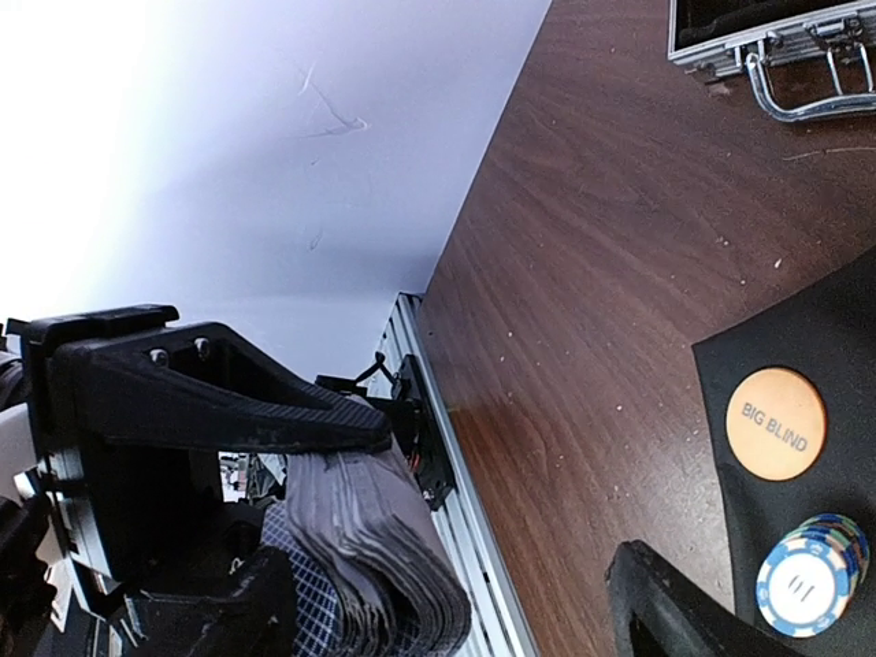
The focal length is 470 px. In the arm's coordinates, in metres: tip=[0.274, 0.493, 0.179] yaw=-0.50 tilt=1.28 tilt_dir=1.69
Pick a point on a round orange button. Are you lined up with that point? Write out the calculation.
Round orange button: at (776, 418)
Spot straight below the gripper: (452, 575)
Error right in the image: about 0.015 m
Error up in the image: about 0.044 m
Image right, in the arm's axes = (cos(yaw), sin(yaw)) = (cos(-0.50), sin(-0.50)) = (0.878, -0.479)
Image up, in the arm's axes = (-sin(yaw), cos(yaw)) = (0.479, 0.878)
Move = error right * image right + error up * image up = 0.015 * (0.878, -0.479) + 0.044 * (0.479, 0.878) = (0.034, 0.031) m
Target = tip + move = (0.274, 0.493) + (0.034, 0.031) = (0.308, 0.524) m
Distance to move = sqrt(0.034^2 + 0.031^2) = 0.046 m
Lined up (within 0.02 m)? 0.046 >= 0.02, so no
